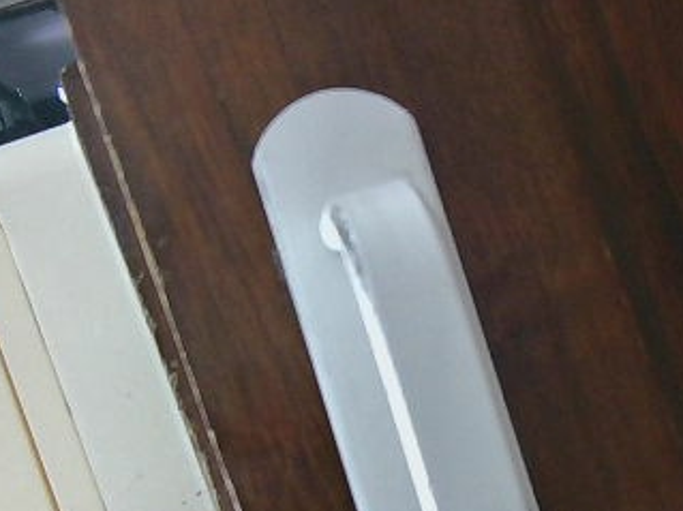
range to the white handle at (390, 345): 5 inches
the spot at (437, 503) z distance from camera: 5 inches
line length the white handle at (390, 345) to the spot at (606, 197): 7 inches
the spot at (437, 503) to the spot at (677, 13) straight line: 9 inches
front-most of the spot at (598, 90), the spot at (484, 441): the spot at (484, 441)
